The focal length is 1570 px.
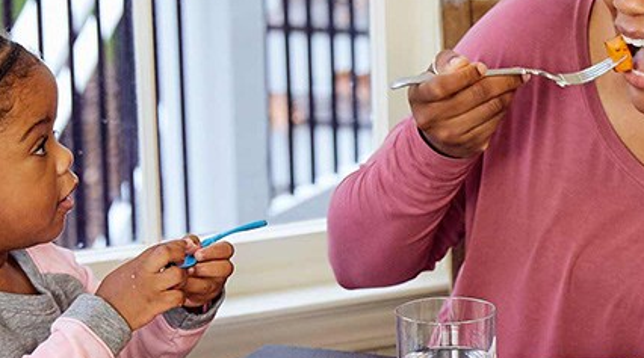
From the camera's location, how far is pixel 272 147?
2.77m

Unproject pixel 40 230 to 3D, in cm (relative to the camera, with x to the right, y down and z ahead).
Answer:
(-28, 5, 155)

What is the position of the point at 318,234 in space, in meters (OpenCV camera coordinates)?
(-0.01, 0.09, 2.58)

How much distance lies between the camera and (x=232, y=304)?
2494 millimetres

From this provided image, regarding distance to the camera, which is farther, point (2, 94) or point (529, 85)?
point (529, 85)

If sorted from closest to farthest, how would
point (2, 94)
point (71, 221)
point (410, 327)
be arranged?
point (410, 327)
point (2, 94)
point (71, 221)

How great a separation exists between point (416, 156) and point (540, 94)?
20 centimetres

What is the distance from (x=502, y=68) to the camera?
1772 mm

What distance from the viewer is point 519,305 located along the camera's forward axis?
1808 mm

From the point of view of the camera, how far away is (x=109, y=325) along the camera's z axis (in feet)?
4.81

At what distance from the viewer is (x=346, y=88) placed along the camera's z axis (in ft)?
9.36

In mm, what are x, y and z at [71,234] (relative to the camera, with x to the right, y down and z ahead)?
(-405, 90, 2545)

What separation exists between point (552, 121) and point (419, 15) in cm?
78

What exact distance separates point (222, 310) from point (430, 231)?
0.69 meters

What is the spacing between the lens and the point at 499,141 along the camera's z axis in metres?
1.85

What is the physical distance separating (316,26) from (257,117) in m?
0.34

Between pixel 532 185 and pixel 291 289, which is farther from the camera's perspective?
pixel 291 289

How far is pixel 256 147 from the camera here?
8.86 ft

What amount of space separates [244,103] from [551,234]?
983 mm

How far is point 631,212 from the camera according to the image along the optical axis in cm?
175

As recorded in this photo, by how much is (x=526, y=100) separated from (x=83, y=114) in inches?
36.5

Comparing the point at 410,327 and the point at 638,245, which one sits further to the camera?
the point at 638,245

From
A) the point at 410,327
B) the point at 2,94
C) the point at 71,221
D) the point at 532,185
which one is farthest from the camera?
the point at 71,221
